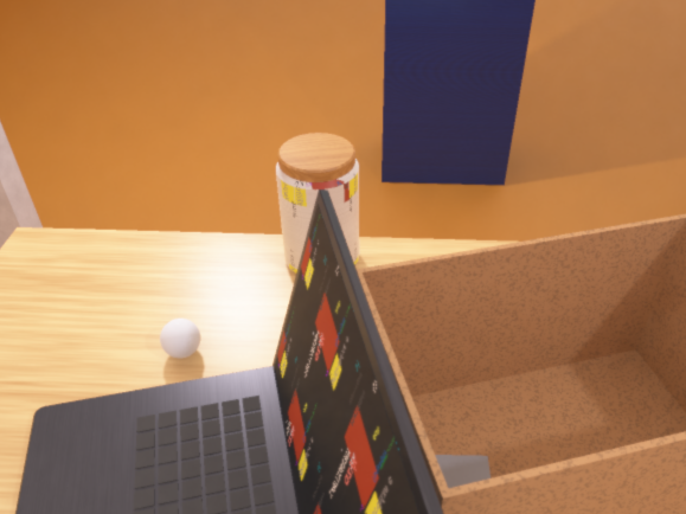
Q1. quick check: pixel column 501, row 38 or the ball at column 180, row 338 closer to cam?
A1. The ball at column 180, row 338.

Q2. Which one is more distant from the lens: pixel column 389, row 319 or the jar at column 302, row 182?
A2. The jar at column 302, row 182.

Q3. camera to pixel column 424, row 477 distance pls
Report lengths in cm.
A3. 31.3 centimetres.

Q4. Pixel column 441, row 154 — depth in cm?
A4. 219.8 centimetres.

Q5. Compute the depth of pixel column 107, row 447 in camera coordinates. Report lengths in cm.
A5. 56.2 centimetres.

